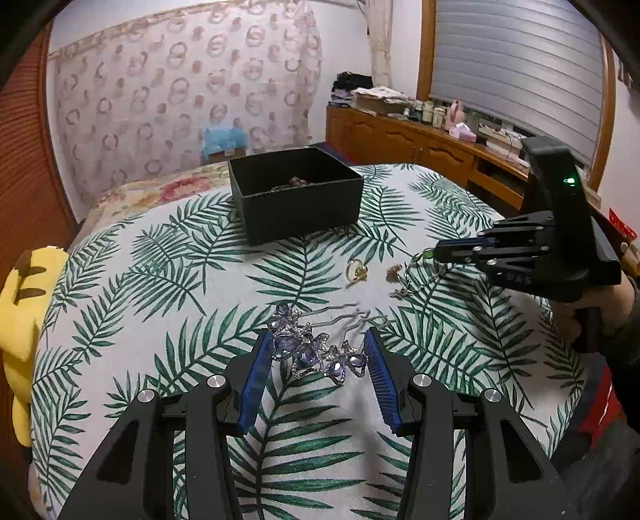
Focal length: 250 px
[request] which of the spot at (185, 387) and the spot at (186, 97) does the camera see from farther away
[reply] The spot at (186, 97).
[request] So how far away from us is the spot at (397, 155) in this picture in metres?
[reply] 1.50 m.
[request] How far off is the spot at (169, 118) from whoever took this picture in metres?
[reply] 1.38 m.
